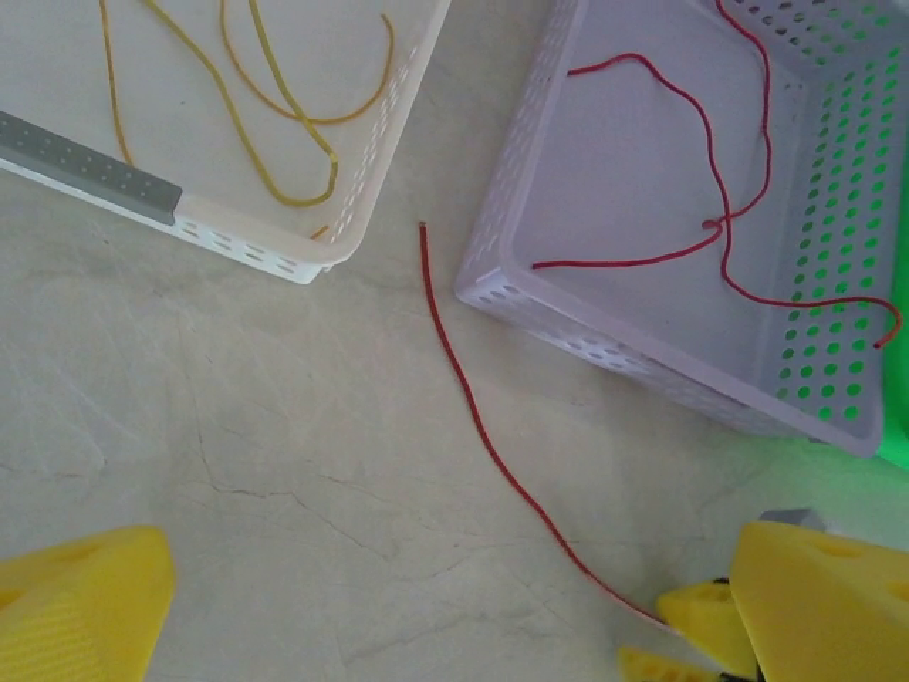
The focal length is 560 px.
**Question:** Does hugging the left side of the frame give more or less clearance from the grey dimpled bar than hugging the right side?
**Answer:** less

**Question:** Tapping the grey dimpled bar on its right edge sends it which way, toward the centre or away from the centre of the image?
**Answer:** away from the centre

